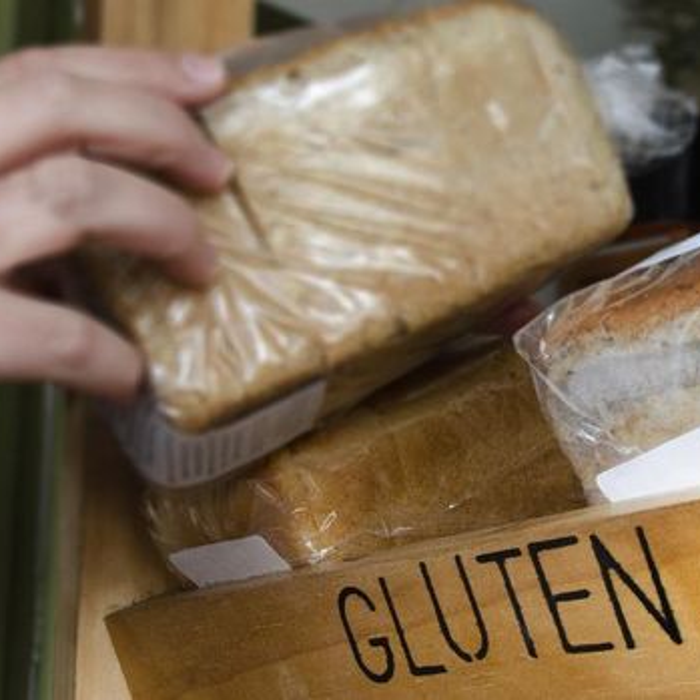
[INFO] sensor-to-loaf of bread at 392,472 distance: 29.8 inches
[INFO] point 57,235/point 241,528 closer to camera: point 57,235
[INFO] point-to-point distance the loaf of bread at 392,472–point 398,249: 6.4 inches
